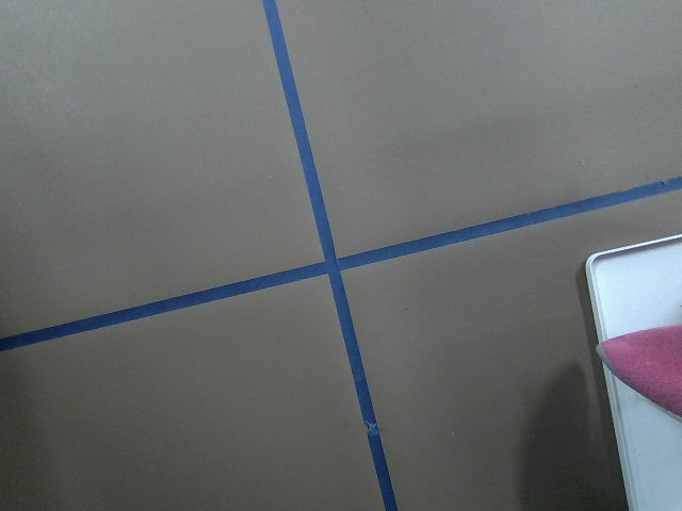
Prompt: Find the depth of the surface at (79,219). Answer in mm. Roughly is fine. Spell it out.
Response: Three hundred eighty-eight millimetres

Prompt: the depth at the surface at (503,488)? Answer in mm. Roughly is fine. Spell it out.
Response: Four hundred one millimetres

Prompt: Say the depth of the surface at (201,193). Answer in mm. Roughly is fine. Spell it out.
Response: Three hundred eighty-seven millimetres

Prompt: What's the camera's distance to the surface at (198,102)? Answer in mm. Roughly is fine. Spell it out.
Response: Three hundred eighty-three millimetres

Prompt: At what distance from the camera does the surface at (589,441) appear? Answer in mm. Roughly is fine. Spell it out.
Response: Three hundred ninety-nine millimetres

